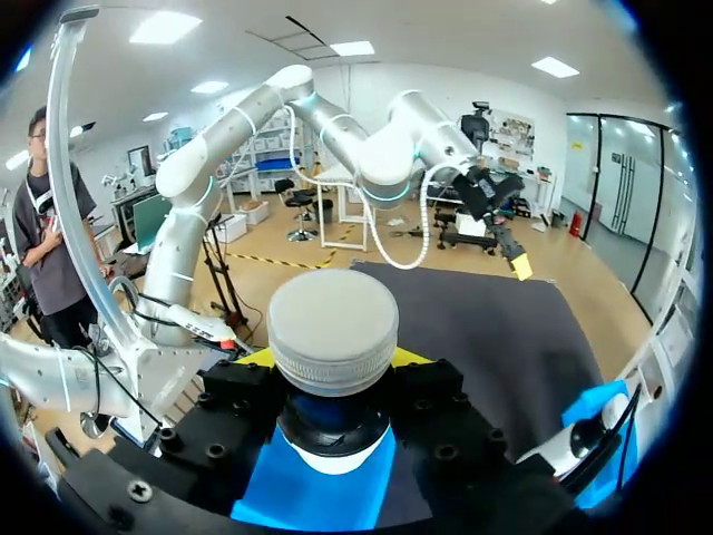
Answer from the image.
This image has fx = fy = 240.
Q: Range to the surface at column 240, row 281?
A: It's 6.2 ft away.
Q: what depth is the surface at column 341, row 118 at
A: Around 1.5 ft.
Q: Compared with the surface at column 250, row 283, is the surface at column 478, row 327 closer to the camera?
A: yes
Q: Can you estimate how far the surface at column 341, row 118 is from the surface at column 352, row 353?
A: Around 1.8 ft.
